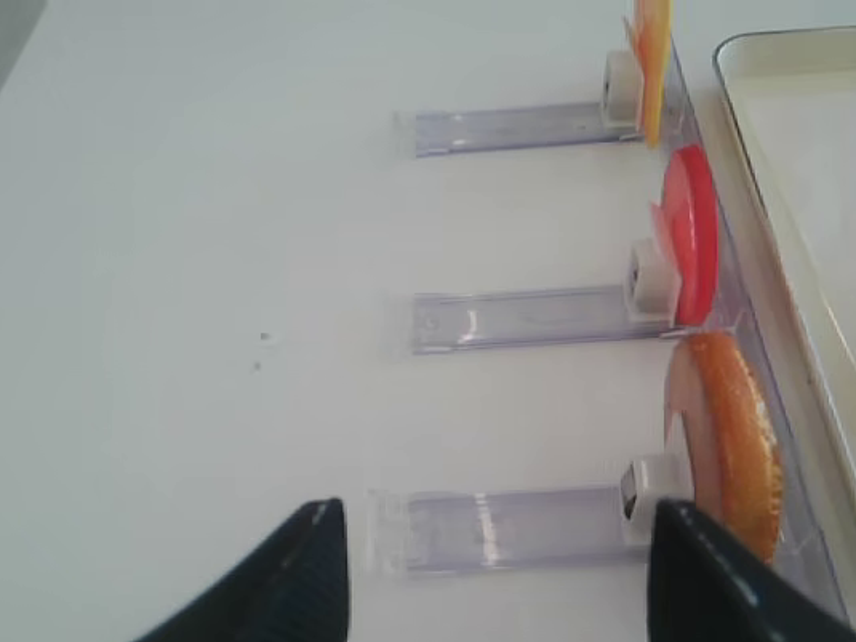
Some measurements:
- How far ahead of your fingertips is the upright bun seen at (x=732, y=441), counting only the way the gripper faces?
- 11.3 cm
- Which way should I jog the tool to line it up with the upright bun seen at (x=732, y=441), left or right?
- Right
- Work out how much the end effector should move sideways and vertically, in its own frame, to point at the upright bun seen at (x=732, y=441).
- Right by 7.4 cm, down by 4.5 cm
